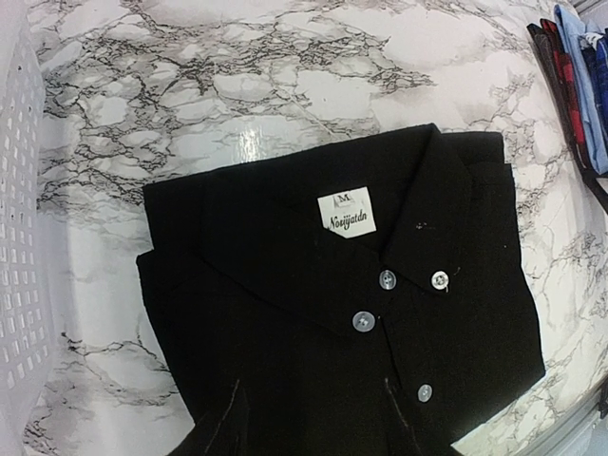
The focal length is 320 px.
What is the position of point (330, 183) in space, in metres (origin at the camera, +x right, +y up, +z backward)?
(0.011, 0.029, -0.180)

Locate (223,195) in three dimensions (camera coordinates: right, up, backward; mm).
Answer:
(-45, 20, -164)

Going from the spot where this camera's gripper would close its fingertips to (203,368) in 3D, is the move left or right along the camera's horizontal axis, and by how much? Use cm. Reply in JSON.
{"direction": "left", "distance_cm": 5.6}

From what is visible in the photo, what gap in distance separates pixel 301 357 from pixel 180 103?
17.3cm

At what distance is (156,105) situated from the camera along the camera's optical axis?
0.18 meters

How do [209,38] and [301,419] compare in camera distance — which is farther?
[209,38]

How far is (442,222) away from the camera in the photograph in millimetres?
191

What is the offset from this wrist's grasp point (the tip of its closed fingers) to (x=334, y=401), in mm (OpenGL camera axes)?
(13, -43, -74)

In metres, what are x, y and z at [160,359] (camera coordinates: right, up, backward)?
(-0.090, -0.075, -0.168)

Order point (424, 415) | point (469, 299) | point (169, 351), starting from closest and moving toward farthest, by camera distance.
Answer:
point (169, 351), point (424, 415), point (469, 299)

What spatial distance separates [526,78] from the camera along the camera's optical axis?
0.29m

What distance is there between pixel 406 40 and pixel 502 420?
367 mm

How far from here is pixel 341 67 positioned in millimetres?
220

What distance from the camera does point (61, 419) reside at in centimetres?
14.2

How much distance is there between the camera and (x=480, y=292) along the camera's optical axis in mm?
203

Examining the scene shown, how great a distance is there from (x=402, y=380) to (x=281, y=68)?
0.727 ft

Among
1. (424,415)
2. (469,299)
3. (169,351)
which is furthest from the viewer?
(469,299)

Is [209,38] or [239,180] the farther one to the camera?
[209,38]

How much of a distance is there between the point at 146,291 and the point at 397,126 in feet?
0.67

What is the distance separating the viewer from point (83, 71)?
0.17m

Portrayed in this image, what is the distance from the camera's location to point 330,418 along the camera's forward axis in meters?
0.17

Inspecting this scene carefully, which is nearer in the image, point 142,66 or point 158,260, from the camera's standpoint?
point 158,260

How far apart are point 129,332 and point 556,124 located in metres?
0.48

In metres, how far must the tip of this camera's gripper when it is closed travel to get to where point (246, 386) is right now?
0.08

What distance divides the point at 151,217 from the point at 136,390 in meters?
0.11

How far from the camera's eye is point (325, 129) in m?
0.21

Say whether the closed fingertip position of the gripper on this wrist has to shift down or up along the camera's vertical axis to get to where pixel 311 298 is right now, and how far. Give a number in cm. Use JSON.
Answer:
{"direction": "up", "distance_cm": 2.0}
